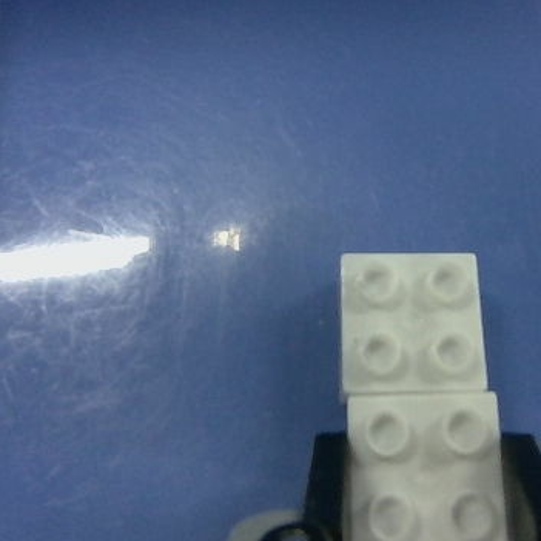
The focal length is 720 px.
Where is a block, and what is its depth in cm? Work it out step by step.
Pixel: (410, 305)
Endpoints: (342, 326), (480, 319)
Span in pixels = sqrt((480 - 342)^2 + (326 - 319)^2) = 138 px
Physical span ≈ 3.1 cm
Depth = focal length * physical span / span in pixels = 720 * 3.1 / 138 = 16.2 cm
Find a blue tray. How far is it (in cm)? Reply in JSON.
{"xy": [178, 77], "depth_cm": 20.4}
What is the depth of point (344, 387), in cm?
15.4
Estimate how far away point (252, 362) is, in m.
0.175
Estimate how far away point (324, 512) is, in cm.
12.4
